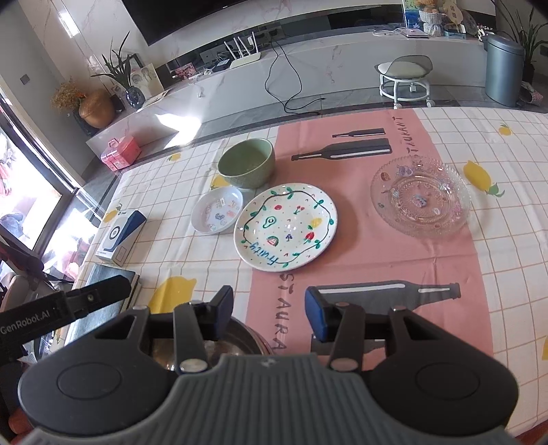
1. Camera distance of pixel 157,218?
0.472 m
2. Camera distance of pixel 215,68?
1.353 m
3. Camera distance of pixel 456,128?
0.352 m
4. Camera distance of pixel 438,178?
0.310 m
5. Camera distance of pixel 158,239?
0.432 m
